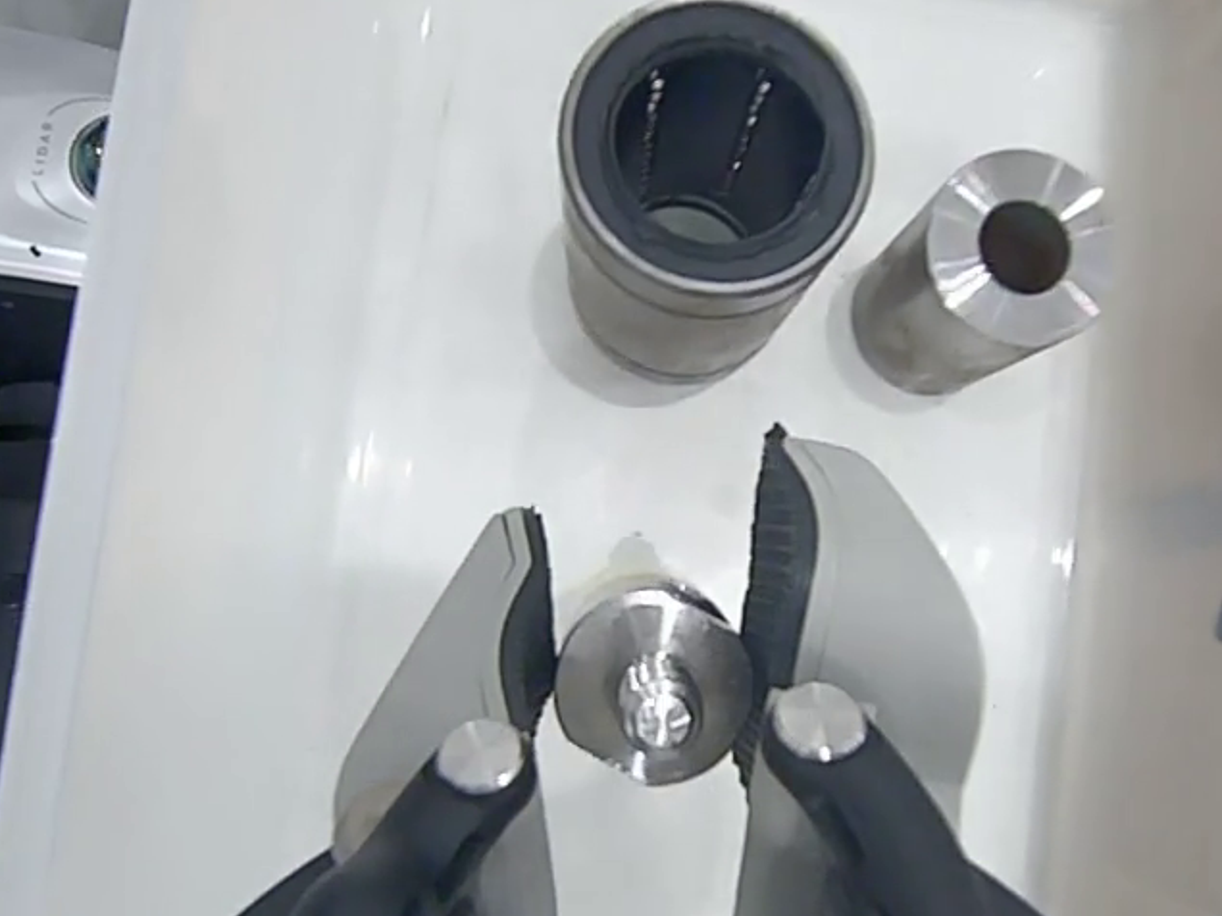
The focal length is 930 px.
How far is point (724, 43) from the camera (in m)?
0.150
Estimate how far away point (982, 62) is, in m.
0.225
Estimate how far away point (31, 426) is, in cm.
52.6
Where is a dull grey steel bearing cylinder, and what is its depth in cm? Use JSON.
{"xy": [711, 126], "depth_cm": 17.4}
